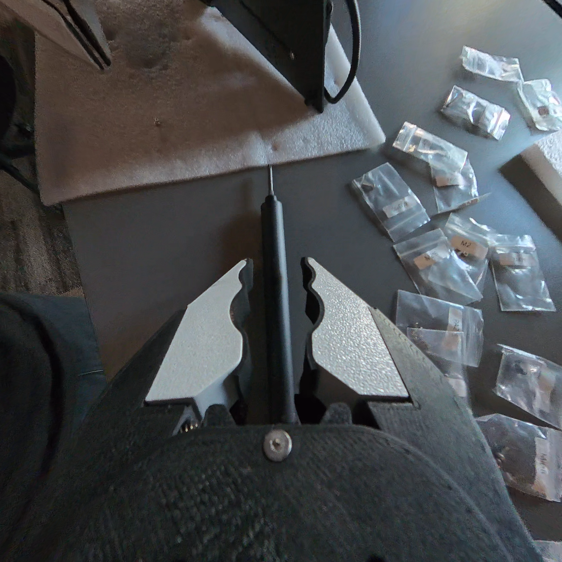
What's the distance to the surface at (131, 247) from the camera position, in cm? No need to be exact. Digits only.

17

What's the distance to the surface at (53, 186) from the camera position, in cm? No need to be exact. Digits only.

18

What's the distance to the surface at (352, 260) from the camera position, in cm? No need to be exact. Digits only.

18

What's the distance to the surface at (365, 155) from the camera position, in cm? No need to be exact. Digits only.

21

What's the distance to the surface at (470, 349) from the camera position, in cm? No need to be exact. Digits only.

17

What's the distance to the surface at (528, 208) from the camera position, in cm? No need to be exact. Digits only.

21

